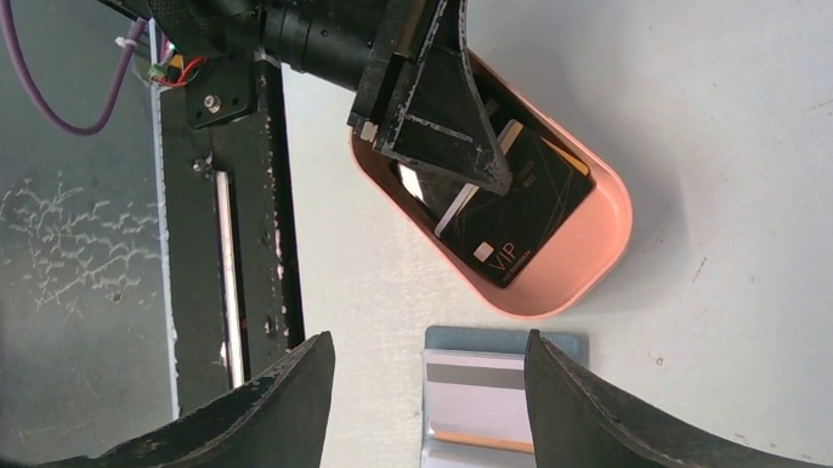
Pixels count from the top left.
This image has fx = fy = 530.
- How far is the card holder @ (x=498, y=342) beyond where the jaws currently end, along the gripper axis?
- Roughly 10.4 centimeters.
- Where does the black VIP card @ (x=527, y=208) sit laterally compared with the fingertips?
- 6.1 centimeters to the right.
- How far apart are the jaw tips and the tray @ (x=608, y=244)?
- Roughly 20.0 centimeters.
